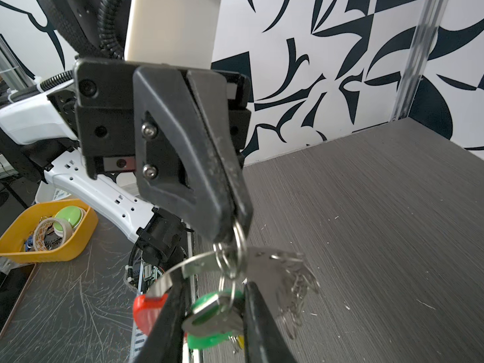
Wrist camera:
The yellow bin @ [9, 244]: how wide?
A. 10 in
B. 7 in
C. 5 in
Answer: A
